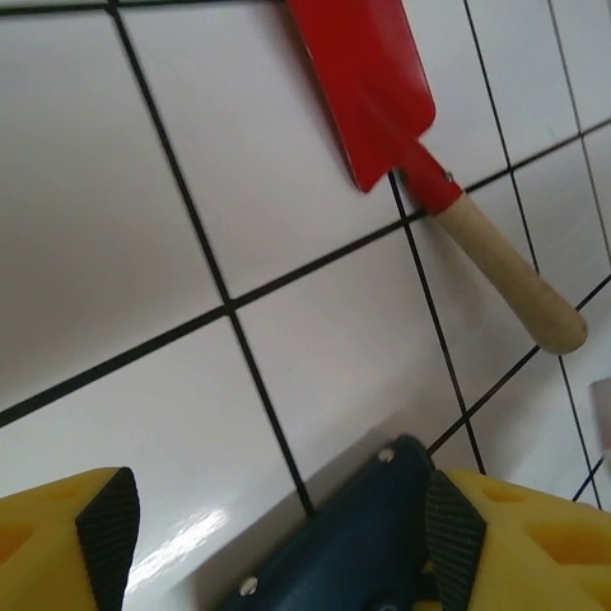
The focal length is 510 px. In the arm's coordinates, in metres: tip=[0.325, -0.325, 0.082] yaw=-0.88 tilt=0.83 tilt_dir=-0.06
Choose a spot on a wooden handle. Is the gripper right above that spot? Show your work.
Wooden handle: pixel (507, 274)
Spot straight below the gripper: (139, 443)
Error right in the image: about 0.154 m
Error up in the image: about 0.064 m
Image right, in the arm's axes = (cos(yaw), sin(yaw)) = (cos(-0.88), sin(-0.88)) = (0.637, -0.771)
Image up, in the arm's axes = (-sin(yaw), cos(yaw)) = (0.771, 0.637)
Move = error right * image right + error up * image up = 0.154 * (0.637, -0.771) + 0.064 * (0.771, 0.637) = (0.147, -0.078) m
Target = tip + move = (0.325, -0.325) + (0.147, -0.078) = (0.472, -0.403) m
Distance to move = sqrt(0.147^2 + (-0.078)^2) = 0.166 m
Lined up (within 0.02 m)? 0.166 >= 0.02, so no
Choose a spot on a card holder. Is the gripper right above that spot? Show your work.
Card holder: pixel (360, 547)
Spot straight below the gripper: (139, 443)
Error right in the image: about 0.079 m
Error up in the image: about -0.042 m
Image right, in the arm's axes = (cos(yaw), sin(yaw)) = (cos(-0.88), sin(-0.88)) = (0.637, -0.771)
Image up, in the arm's axes = (-sin(yaw), cos(yaw)) = (0.771, 0.637)
Move = error right * image right + error up * image up = 0.079 * (0.637, -0.771) + (-0.042) * (0.771, 0.637) = (0.018, -0.088) m
Target = tip + move = (0.325, -0.325) + (0.018, -0.088) = (0.343, -0.413) m
Distance to move = sqrt(0.018^2 + (-0.088)^2) = 0.090 m
Lined up (within 0.02 m)? 0.090 >= 0.02, so no
